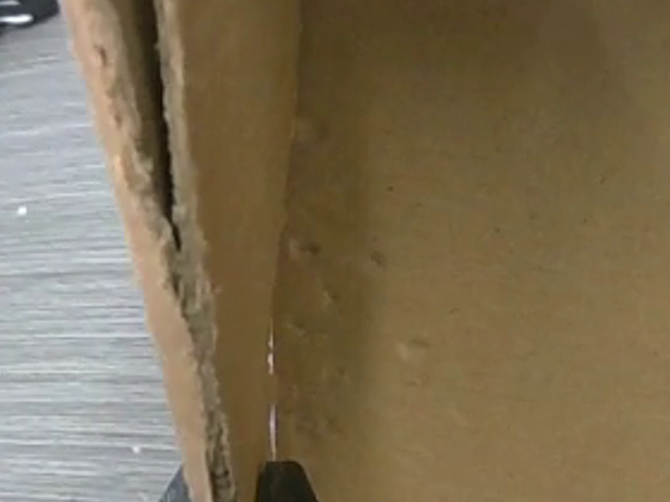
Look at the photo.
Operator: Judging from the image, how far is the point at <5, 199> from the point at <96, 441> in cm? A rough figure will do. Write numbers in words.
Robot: Twelve centimetres.
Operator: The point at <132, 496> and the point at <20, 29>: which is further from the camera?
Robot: The point at <20, 29>.
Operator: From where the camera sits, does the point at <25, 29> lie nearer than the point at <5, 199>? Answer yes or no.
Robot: No.
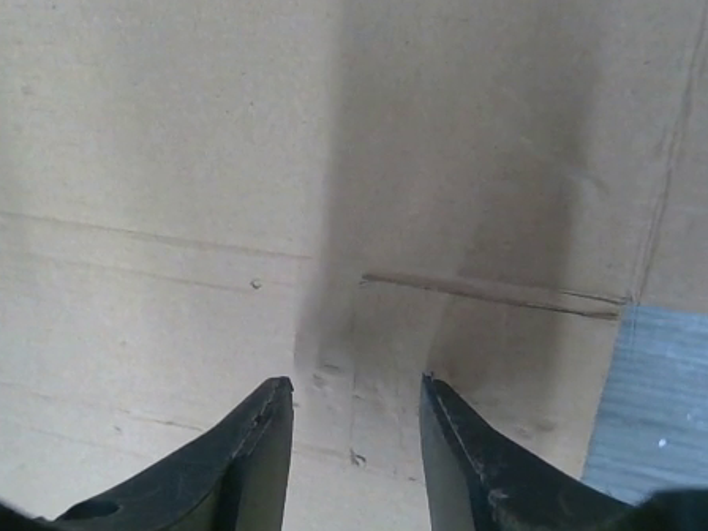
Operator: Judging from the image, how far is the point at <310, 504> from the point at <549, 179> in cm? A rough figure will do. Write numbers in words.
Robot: Eleven centimetres.
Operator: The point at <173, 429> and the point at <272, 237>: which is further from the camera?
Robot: The point at <173, 429>.
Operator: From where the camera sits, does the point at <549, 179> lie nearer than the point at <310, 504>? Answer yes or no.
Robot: Yes.
